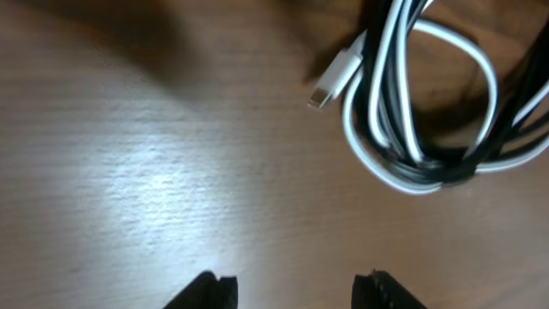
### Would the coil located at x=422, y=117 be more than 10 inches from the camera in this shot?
no

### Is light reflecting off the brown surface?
Yes

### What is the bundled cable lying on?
A brown wooden-looking surface

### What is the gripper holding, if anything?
Nothing

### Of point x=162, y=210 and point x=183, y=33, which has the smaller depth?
point x=183, y=33

